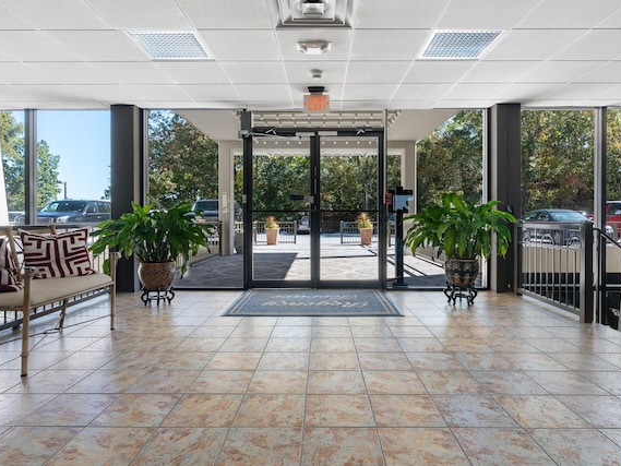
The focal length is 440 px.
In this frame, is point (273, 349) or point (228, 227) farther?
point (228, 227)

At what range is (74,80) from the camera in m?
4.83

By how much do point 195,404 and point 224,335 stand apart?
1.44 meters

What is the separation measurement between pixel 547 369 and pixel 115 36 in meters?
4.17

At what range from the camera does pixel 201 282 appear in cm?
663

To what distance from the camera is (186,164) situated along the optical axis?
6.52 meters

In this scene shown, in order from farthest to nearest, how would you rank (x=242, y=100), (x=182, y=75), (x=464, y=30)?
(x=242, y=100), (x=182, y=75), (x=464, y=30)

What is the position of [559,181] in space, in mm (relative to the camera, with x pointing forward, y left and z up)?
(5998, -3441, 709)

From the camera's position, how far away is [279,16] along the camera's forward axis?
3.40 metres

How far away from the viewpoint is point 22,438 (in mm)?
2008

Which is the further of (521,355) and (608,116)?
(608,116)

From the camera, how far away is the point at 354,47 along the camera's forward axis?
3.92 meters

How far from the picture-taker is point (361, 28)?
3.55 meters

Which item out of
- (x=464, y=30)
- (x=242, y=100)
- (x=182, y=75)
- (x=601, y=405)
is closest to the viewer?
(x=601, y=405)

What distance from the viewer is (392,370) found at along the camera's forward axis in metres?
2.87

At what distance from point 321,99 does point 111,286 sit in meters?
3.03

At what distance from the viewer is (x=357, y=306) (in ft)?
16.5

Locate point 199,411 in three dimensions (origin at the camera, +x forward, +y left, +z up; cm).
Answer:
(226, 57, -92)

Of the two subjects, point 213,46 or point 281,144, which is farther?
point 281,144

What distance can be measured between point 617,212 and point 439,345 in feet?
14.2

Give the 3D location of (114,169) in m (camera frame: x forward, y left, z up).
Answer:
(6.01, 2.66, 0.86)

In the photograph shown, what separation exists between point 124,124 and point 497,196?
5110 millimetres

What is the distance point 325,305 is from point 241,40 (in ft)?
9.56
